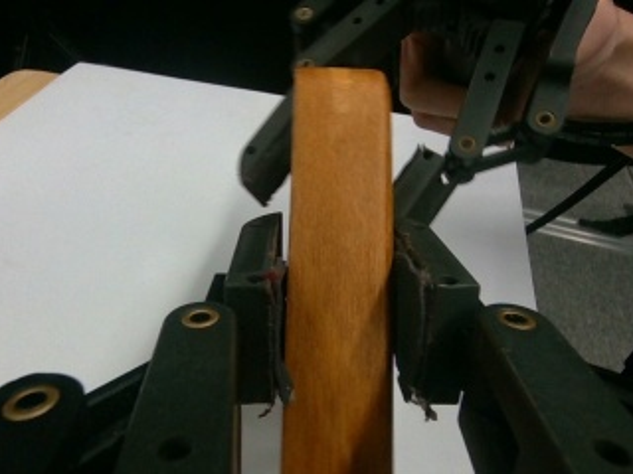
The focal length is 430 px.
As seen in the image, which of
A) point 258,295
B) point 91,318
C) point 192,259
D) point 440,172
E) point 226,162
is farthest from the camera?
point 226,162

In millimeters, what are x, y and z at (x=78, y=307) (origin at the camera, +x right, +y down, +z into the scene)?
(-157, 46, 272)

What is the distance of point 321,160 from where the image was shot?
91 mm

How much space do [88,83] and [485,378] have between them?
521mm

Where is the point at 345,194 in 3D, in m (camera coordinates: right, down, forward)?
(0.006, -0.009, 0.090)

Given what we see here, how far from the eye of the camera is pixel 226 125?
42.5 cm

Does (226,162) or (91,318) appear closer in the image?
(91,318)

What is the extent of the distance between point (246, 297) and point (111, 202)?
1.012 feet

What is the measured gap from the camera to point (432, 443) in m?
0.241

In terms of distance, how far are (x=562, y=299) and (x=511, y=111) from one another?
1096 millimetres

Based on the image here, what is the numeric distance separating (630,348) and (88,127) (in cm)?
116.5

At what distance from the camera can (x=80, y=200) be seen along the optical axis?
13.24 inches

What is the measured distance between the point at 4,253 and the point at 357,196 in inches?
12.26

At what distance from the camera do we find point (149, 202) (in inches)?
13.50

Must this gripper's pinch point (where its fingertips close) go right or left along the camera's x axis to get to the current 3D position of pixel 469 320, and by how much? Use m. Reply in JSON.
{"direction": "right", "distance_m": 0.023}

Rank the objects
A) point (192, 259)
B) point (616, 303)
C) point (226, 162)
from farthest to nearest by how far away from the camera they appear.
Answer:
point (616, 303) > point (226, 162) > point (192, 259)

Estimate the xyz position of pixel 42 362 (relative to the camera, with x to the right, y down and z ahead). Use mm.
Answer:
(-164, 75, 245)

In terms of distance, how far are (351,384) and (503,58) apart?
0.110 m

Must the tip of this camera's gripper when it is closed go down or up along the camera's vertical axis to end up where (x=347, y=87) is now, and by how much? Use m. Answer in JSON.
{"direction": "up", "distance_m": 0.040}

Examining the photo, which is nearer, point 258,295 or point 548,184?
point 258,295

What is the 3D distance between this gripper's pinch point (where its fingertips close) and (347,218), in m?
0.027

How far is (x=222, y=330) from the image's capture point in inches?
2.65

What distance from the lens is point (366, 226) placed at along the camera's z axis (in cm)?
8.9

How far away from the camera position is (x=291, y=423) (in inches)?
3.31

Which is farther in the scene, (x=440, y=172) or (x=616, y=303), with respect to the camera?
(x=616, y=303)

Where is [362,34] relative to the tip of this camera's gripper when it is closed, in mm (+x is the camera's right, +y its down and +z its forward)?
(12, -77, 37)

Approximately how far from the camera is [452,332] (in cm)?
7.6
